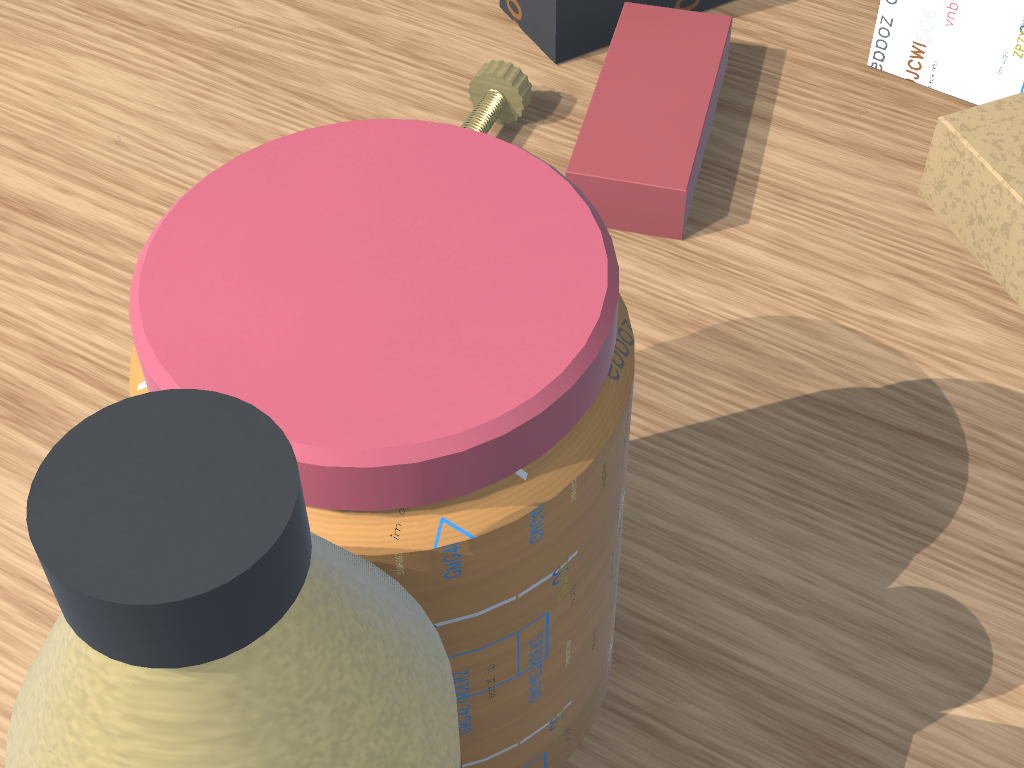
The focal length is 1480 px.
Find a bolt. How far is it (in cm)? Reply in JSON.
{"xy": [497, 95], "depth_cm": 46.0}
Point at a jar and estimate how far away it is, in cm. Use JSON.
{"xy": [425, 389], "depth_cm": 23.1}
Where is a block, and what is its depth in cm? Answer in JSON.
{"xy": [651, 118], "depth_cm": 44.2}
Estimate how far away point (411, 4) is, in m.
0.515
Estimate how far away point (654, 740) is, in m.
0.329
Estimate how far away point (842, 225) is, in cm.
43.9
